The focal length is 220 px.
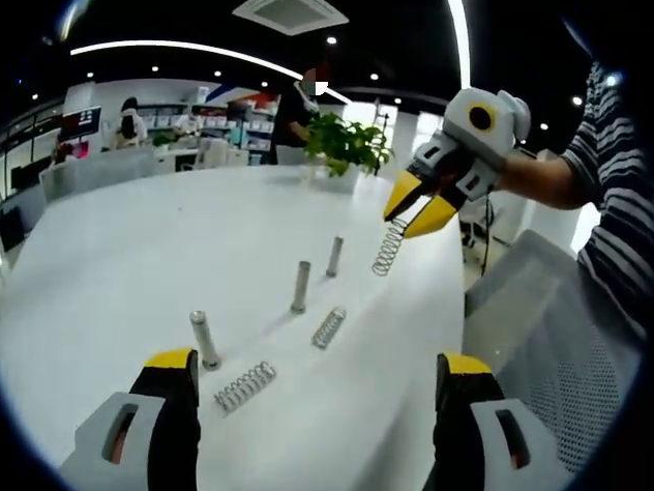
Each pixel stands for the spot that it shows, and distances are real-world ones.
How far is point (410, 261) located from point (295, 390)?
1.067 feet

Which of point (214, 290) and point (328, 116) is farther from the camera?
point (328, 116)

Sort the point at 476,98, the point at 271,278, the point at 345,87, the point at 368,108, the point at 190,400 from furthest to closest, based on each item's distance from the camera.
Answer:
1. the point at 368,108
2. the point at 345,87
3. the point at 271,278
4. the point at 476,98
5. the point at 190,400

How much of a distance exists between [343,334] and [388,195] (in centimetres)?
99.3

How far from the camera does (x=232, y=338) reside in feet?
0.579

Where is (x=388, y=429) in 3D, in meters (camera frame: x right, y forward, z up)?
(0.048, 0.119, -0.139)

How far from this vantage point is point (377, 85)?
12.443 feet

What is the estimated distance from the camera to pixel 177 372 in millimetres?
65

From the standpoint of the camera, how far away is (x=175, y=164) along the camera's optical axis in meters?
2.237

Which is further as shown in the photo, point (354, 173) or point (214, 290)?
point (354, 173)

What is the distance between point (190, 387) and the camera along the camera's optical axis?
64mm

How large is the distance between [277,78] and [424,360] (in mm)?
6064

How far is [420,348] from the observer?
0.667 ft

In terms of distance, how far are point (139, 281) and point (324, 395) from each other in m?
0.257

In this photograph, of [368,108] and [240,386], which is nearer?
[240,386]

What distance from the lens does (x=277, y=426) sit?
112 mm

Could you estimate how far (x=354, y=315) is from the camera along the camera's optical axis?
24.0 centimetres

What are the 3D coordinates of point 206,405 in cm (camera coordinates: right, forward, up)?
(-8.8, 11.0, -11.6)

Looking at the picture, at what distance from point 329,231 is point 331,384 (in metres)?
0.339

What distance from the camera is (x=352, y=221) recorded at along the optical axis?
0.554 metres

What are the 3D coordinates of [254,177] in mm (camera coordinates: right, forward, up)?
(-325, 913, 306)

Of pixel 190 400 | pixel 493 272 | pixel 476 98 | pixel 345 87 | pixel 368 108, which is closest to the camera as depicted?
pixel 190 400

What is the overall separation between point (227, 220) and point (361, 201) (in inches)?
20.76
